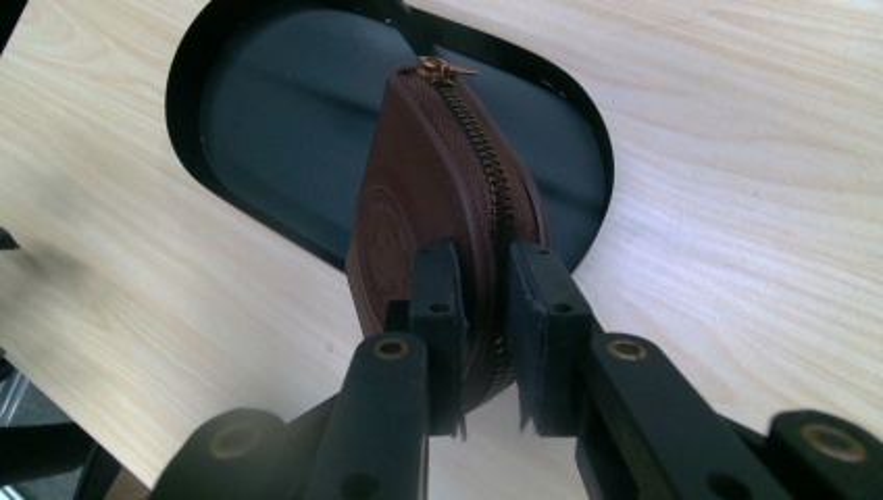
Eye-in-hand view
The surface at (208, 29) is 2.0 centimetres above the tabletop.
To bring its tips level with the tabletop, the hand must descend 14.7 centimetres.
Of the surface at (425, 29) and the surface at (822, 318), the surface at (822, 318) is lower.
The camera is 25.8 centimetres above the tabletop.
